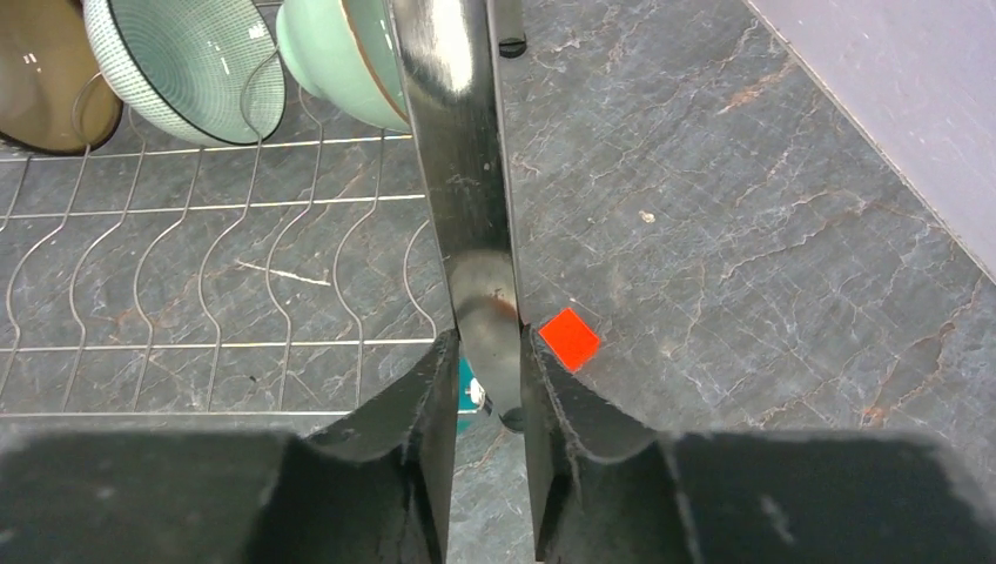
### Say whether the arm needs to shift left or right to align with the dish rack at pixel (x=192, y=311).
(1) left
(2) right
(1) left

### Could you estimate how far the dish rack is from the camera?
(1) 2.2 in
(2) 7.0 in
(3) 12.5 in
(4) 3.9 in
(3) 12.5 in

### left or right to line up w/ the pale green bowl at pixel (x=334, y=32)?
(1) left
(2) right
(1) left

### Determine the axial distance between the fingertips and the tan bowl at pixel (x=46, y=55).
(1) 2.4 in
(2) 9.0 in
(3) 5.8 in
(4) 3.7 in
(2) 9.0 in

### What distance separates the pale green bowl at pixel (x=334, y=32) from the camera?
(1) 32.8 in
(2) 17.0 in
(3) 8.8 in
(3) 8.8 in

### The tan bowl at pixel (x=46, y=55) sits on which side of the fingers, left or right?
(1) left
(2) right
(1) left

